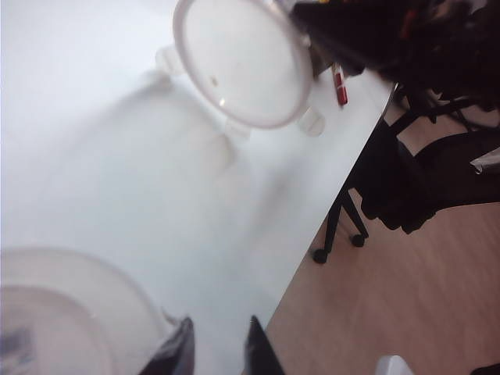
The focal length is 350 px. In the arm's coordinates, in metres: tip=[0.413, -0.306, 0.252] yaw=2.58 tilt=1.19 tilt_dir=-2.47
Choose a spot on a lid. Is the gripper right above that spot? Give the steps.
Lid: at (244, 55)
Spot straight below the gripper: (34, 372)
Error right in the picture ≈ 0.065 m
Error up in the picture ≈ 0.256 m
Picture right, in the arm's axes = (cos(yaw), sin(yaw)) = (cos(2.58), sin(2.58)) = (-0.846, 0.533)
Picture up, in the arm's axes = (-sin(yaw), cos(yaw)) = (-0.533, -0.846)
Move = error right · picture right + error up · picture up = 0.065 · (-0.846, 0.533) + 0.256 · (-0.533, -0.846) = (-0.191, -0.182) m
New position = tip + move = (0.413, -0.306) + (-0.191, -0.182) = (0.222, -0.488) m
Length of the move = √((-0.191)² + (-0.182)²) = 0.264 m
Lined up (within 0.02 m)? 0.264 ≥ 0.02, so no
